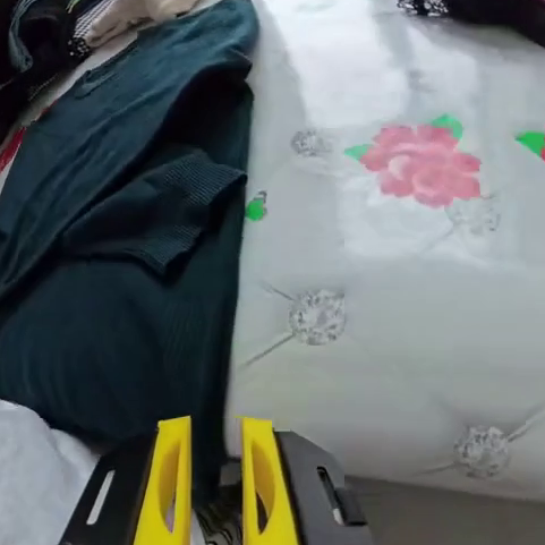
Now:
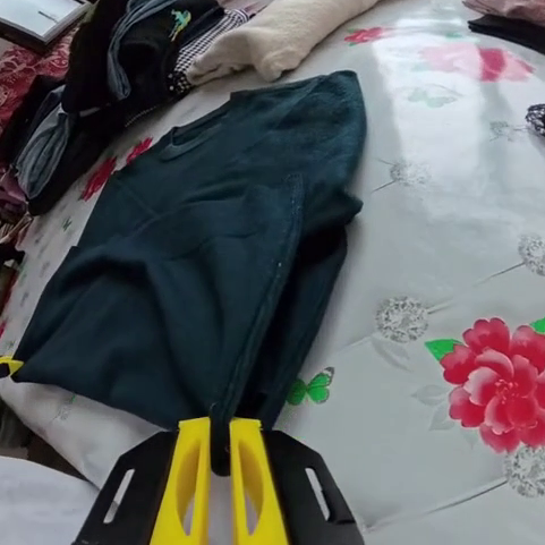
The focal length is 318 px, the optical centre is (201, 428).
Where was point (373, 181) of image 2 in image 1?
[270, 64]
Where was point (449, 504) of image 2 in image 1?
[411, 259]
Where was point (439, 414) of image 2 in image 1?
[372, 196]
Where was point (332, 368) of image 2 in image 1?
[263, 192]
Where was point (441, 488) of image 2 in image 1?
[398, 248]
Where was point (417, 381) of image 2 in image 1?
[343, 181]
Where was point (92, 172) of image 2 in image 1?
[1, 150]
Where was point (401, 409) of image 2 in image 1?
[337, 201]
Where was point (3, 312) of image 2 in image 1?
out of view
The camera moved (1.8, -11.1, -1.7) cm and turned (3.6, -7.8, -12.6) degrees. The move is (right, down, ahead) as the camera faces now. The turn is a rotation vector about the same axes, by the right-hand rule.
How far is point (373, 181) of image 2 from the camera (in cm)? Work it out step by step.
Match in image 1: (270, 64)
Lens distortion: too large to triangulate
Depth ≈ 21.4 cm
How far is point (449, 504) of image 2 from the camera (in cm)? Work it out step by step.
Match in image 1: (411, 259)
Lens distortion: too large to triangulate
Depth ≈ 16.0 cm
